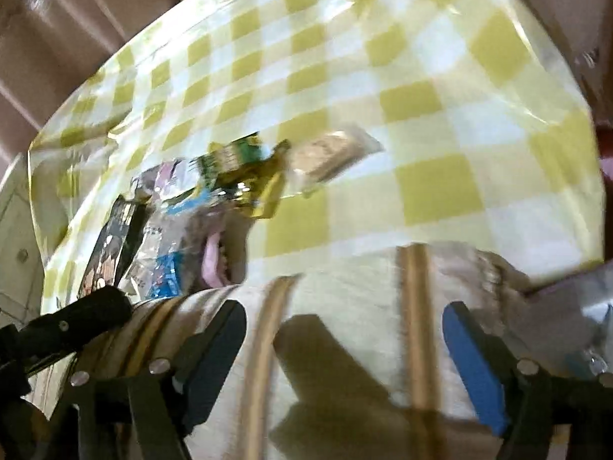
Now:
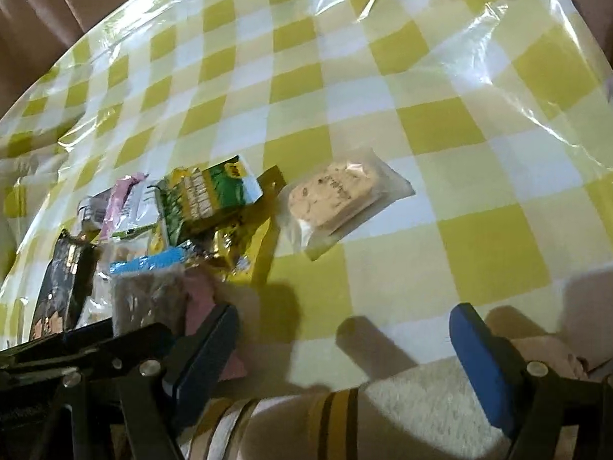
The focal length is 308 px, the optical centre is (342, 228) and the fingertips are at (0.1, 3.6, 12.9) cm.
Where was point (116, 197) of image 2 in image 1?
[163, 173]
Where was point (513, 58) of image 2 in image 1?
[469, 43]
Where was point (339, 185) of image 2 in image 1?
[326, 145]
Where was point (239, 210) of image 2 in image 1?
[257, 165]
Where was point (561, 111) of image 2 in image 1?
[508, 80]
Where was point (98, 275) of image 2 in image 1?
[148, 230]
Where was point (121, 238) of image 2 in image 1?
[168, 203]
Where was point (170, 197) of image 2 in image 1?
[207, 161]
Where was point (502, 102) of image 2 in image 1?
[461, 80]
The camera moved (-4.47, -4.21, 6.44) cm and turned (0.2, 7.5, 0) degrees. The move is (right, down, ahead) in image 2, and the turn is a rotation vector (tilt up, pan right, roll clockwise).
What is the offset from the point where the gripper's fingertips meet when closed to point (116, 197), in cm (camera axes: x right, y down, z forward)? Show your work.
Same point in image 1: (163, 173)
Lens distortion: too large to triangulate
Depth by eye ~ 23.4 cm
Right of the camera ~ -21.6 cm
Down from the camera ~ -2.9 cm
From the fingertips = (right, down, depth) - fingertips = (-21.6, -2.9, 23.4) - (0.1, 3.6, 12.9) = (-21.7, -6.5, 10.5) cm
Between the fingers? no
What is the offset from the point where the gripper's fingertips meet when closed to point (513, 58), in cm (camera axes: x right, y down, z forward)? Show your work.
Same point in image 1: (469, 43)
Lens distortion: too large to triangulate
Depth by eye ~ 18.5 cm
Right of the camera ~ 13.2 cm
Down from the camera ~ -13.1 cm
From the fingertips = (right, down, depth) - fingertips = (13.2, -13.1, 18.5) - (0.1, 3.6, 12.9) = (13.1, -16.7, 5.6) cm
Between the fingers? no
